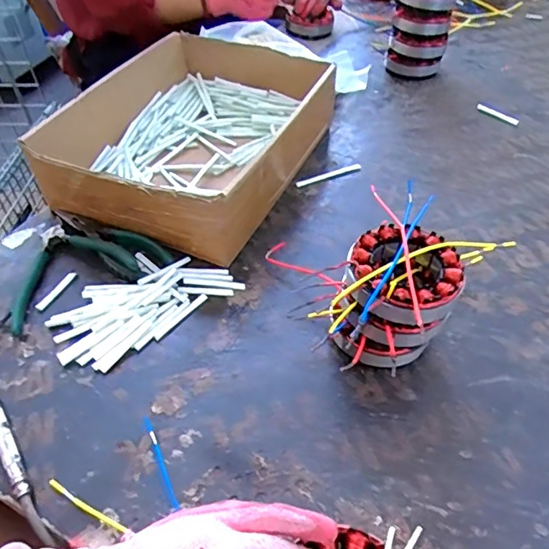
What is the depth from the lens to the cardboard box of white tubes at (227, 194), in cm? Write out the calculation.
Edge pixels: (23, 134), (265, 216)
True size across the view ≈ 31.6 cm
Size in the image = √((265 - 23)² + (216 - 134)²) = 256 px
Focal length ≈ 500 px
Depth = focal length × true size / size in the image = 500 × 31.6 / 256 = 61.7 cm
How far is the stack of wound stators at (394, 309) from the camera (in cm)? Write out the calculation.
Edge pixels: (393, 223), (393, 375)
True size across the view ≈ 12.5 cm
Size in the image = 375 - 223 = 152 px
Depth = focal length × true size / size in the image = 500 × 12.5 / 152 = 41.1 cm
